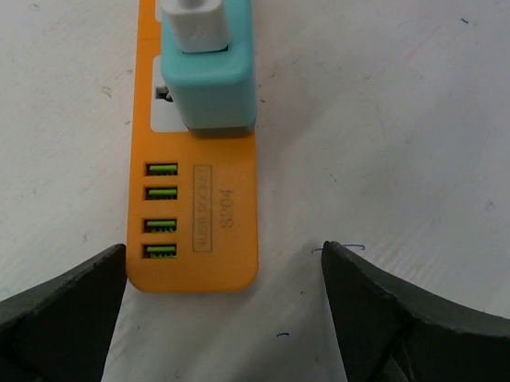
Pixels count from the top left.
If you crop this photo from the top edge downward, is the strip the last of the two to be cut away, compared with the teal plug?
Answer: yes
Reading the image line by line, starting at the top like a page of text, which of the white connector or the strip comes earlier?
Answer: the white connector
